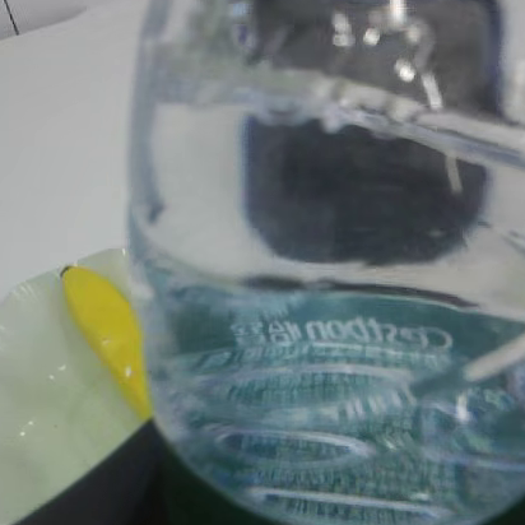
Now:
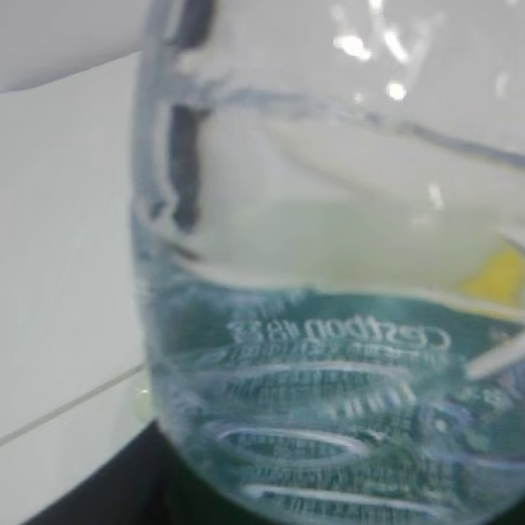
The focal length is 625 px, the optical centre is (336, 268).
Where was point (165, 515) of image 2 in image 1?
on the gripper
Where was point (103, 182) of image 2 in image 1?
out of view
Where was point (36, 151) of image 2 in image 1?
out of view
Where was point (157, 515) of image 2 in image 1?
on the gripper
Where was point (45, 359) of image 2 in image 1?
out of view
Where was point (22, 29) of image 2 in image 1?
out of view
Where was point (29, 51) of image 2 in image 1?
out of view
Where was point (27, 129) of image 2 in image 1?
out of view
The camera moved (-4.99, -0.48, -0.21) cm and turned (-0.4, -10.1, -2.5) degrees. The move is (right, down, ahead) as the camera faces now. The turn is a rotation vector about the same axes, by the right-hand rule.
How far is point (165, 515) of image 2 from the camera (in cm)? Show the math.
In image 1: it moves with the camera, so can't triangulate
Estimated depth: about 8.4 cm
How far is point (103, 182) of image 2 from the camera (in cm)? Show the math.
In image 1: out of view, so can't triangulate
Estimated depth: about 67.4 cm
